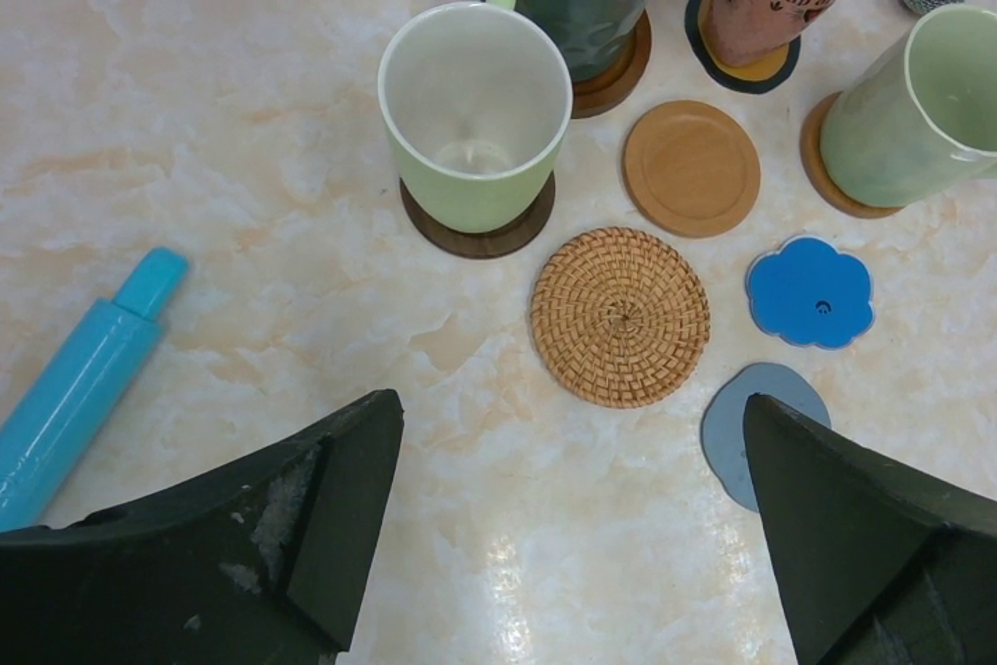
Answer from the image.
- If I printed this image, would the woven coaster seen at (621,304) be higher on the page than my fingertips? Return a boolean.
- True
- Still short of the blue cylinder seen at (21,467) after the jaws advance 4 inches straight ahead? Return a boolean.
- False
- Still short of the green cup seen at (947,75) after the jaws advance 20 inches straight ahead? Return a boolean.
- False
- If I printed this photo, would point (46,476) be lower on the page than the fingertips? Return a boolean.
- True
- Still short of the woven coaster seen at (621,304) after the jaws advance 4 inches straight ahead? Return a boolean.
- True
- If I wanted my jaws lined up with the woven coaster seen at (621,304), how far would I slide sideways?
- 3.1 centimetres to the right
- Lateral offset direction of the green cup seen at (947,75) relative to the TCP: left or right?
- Right
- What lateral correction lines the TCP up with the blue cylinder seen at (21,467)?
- 24.8 centimetres to the left
